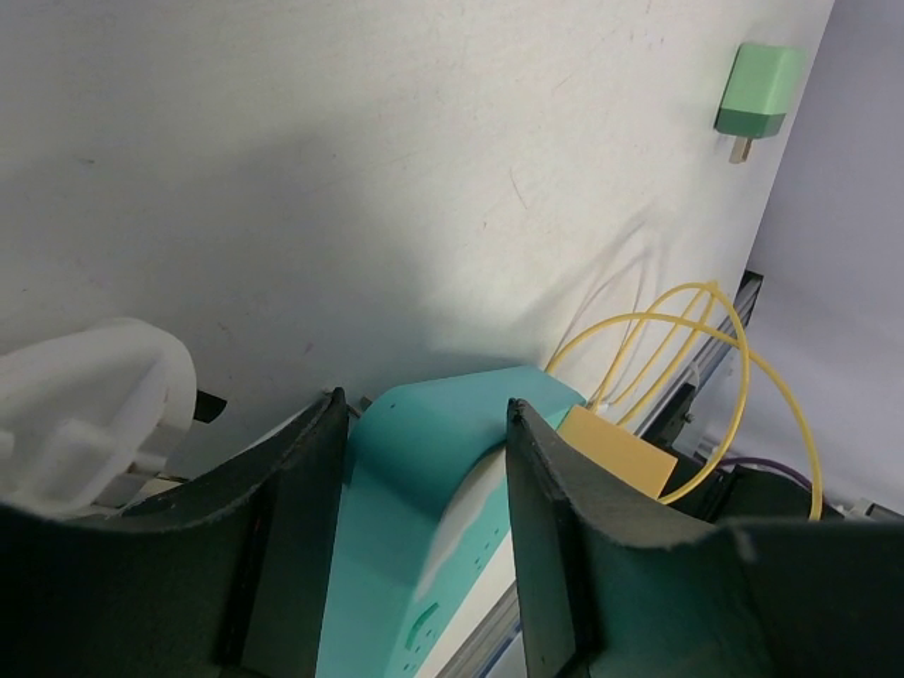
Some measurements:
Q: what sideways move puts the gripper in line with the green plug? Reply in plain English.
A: Measured sideways from the fingers, the position of the green plug is 17.1 centimeters to the right.
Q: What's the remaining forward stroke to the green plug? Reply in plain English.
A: The fingertips would draw even with the green plug after a forward move of 21.5 centimeters.
